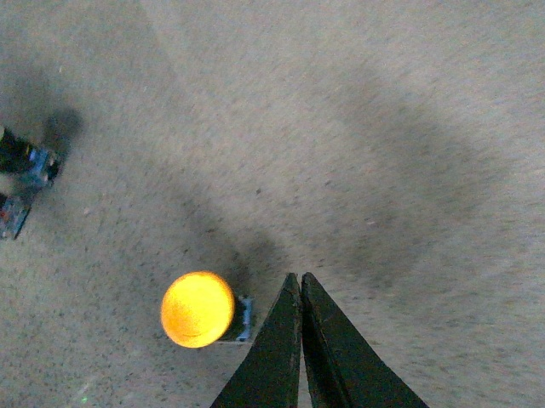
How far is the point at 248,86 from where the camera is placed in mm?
333

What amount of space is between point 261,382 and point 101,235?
0.262 meters

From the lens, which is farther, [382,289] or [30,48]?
[30,48]

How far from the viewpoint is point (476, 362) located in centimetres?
20.9

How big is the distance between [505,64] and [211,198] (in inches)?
11.62

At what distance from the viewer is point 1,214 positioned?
0.290m

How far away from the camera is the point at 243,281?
25.0 centimetres

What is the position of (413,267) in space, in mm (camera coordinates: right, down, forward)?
(100, 42, 239)

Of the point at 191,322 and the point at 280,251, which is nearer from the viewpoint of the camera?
the point at 191,322

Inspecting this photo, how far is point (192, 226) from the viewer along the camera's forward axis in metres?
0.275

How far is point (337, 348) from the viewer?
69mm

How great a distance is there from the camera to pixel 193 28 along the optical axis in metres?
0.381

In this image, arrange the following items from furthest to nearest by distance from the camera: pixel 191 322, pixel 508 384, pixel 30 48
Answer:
pixel 30 48
pixel 508 384
pixel 191 322

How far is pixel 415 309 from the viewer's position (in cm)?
22.7

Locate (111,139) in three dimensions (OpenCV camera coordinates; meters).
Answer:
(-0.155, -0.066, 0.325)

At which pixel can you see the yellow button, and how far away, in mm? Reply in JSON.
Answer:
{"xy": [197, 310], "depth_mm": 167}

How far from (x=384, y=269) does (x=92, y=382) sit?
0.719ft

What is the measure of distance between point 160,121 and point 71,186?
10.1 cm
